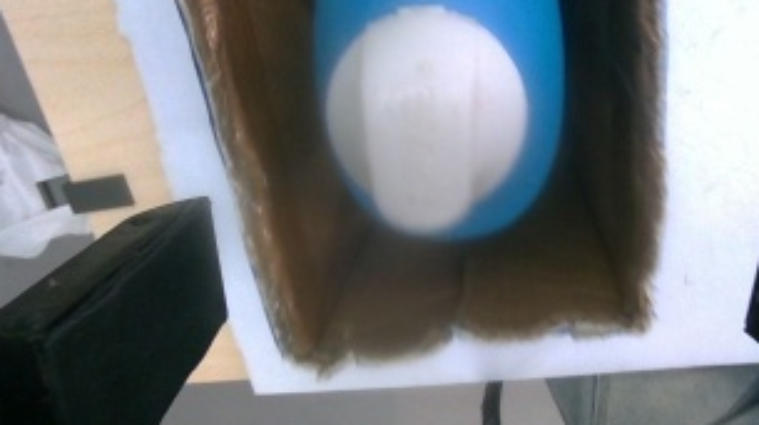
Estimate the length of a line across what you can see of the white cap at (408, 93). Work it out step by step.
True size ≈ 4.0 cm
Endpoints: (357, 38), (494, 186)
Size in pixels = √((494 − 357)² + (186 − 38)²) = 202 px
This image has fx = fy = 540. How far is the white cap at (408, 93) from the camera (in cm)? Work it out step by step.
Depth = focal length × true size ÷ size in pixels = 540 × 4.0 ÷ 202 = 10.7 cm
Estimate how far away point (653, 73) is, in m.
0.11
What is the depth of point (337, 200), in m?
0.18
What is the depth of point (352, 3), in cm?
10.4
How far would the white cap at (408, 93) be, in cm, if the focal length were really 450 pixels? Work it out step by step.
Depth = focal length × true size ÷ size in pixels = 450 × 4.0 ÷ 202 = 8.9 cm
